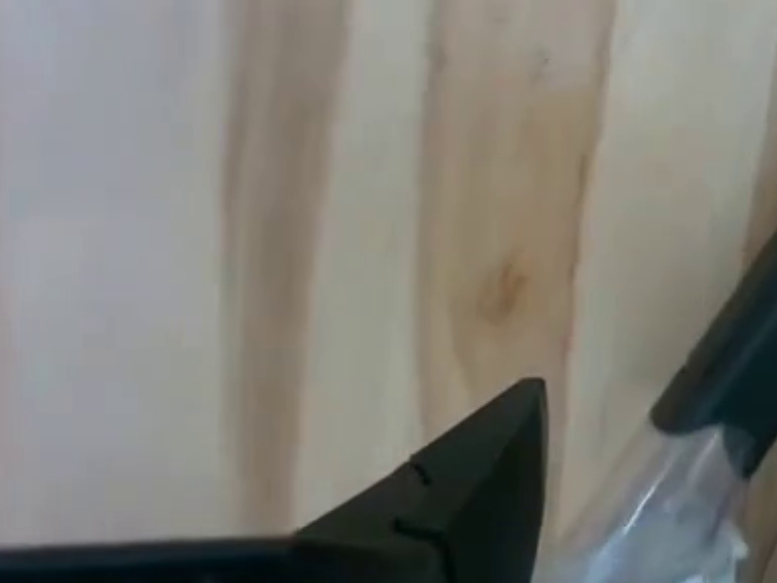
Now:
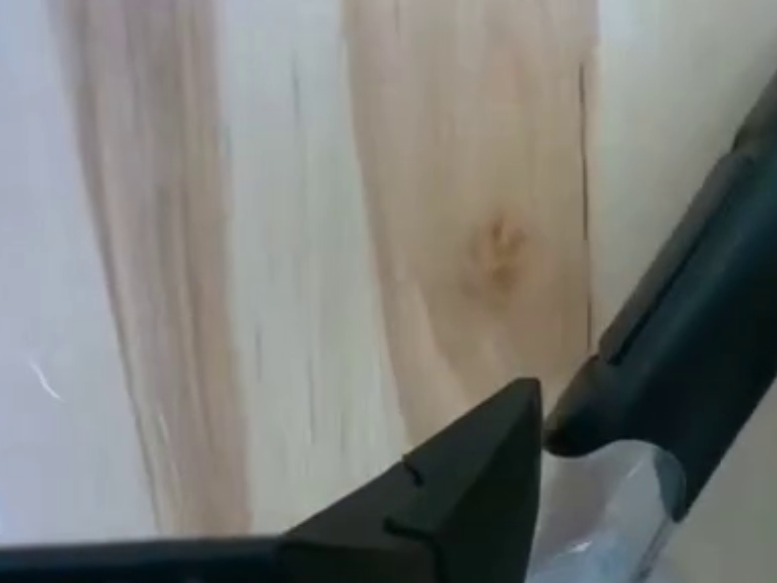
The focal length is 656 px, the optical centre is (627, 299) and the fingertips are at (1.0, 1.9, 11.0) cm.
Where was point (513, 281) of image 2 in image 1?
[513, 308]
